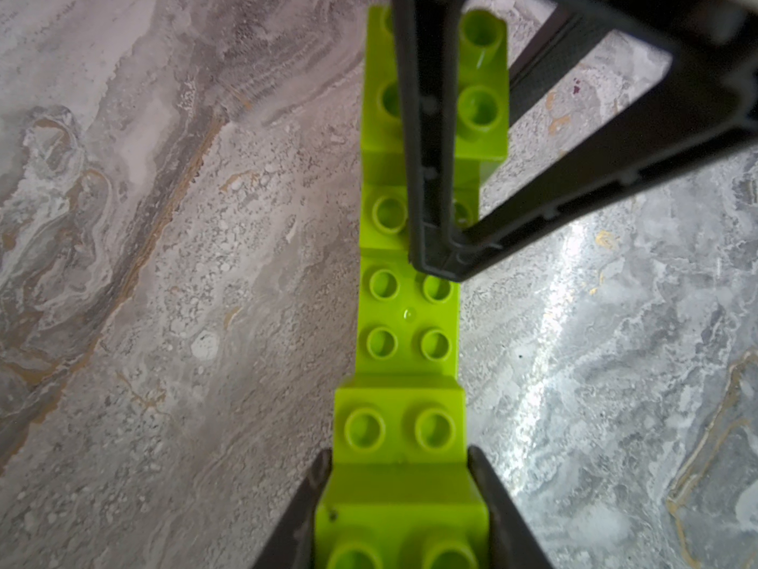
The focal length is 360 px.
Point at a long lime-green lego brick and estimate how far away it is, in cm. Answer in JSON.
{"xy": [400, 517], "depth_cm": 6.6}
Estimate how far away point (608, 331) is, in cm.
15.7
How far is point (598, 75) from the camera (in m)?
0.168
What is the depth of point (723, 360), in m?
0.160
